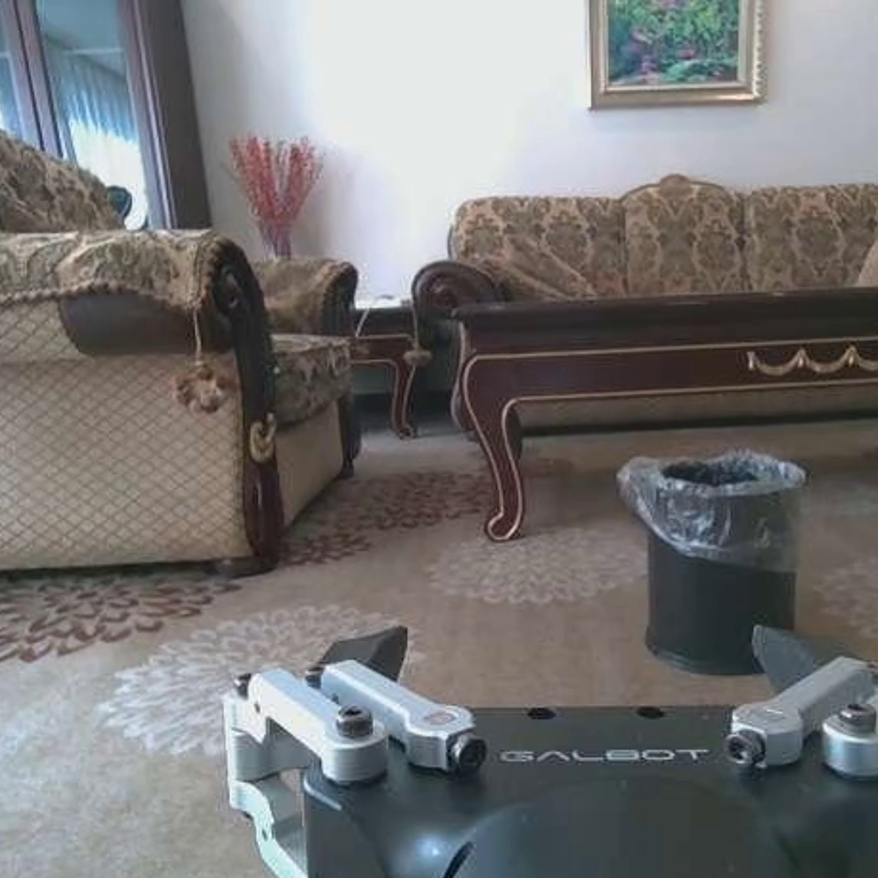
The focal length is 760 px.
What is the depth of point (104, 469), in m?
1.42
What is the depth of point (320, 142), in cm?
344.4
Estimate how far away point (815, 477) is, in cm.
207.2
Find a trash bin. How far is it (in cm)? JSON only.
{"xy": [718, 559], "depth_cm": 99.5}
